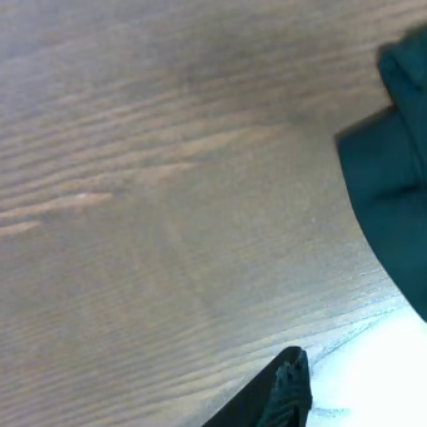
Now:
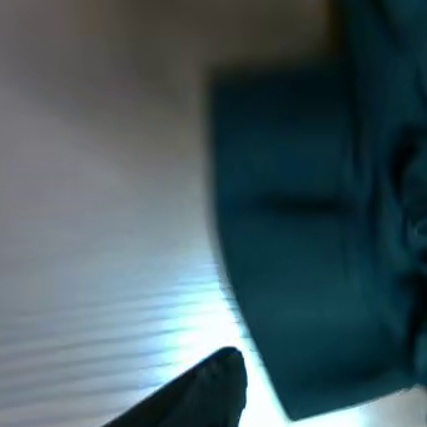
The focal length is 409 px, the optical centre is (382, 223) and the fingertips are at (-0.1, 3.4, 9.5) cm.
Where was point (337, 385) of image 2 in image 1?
out of view
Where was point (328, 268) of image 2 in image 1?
[422, 225]
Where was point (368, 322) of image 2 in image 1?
out of view
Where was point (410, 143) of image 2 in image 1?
out of view
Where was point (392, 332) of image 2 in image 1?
out of view
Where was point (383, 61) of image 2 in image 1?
[416, 103]
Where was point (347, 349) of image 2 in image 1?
out of view
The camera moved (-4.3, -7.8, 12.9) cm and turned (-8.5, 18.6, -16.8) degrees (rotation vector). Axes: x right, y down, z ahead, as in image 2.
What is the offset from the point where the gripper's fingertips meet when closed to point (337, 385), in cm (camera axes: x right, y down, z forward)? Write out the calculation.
Same point in image 1: out of view, so can't triangulate
Estimated depth ≈ 21.3 cm
Right of the camera = (x - centre x) · depth / focal length = (337 - 382) · 21.3 / 409 = -2.3 cm
Down from the camera = (y - centre y) · depth / focal length = (385 - 223) · 21.3 / 409 = 8.4 cm
Offset = (right, down, depth) - fingertips = (-2.3, 8.4, 21.3) - (-0.1, 3.4, 9.5) = (-2.2, 5.0, 11.8) cm
Would closing now pinch that exact spot? no
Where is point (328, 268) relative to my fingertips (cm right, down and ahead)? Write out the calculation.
Same point in image 1: (422, 225)
Lens distortion: small
Corrected for the turn = (422, 225) rotated by (8.5, -18.6, 16.8) degrees = (296, 156)
Shift in y = 156 - 268 = -112 px
Pixels from centre = 156 - 223 = -67 px
Depth = (focal length · move down - pixels from centre · move ahead) / shift = (409 · (-7.8) - (-67) · 12.9) / (-112) = (-3190.2 - (-864.3)) / (-112) = -2325.9 / (-112) = 20.8 cm
Right of the camera = (x - centre x) · depth / focal length = (328 - 382) · 20.8 / 409 = -2.7 cm
Down from the camera = (y - centre y) · depth / focal length = (268 - 223) · 20.8 / 409 = 2.3 cm
Offset = (right, down, depth) - fingertips = (-2.7, 2.3, 20.8) - (-0.1, 3.4, 9.5) = (-2.6, -1.1, 11.3) cm
Would closing now pinch that exact spot? no
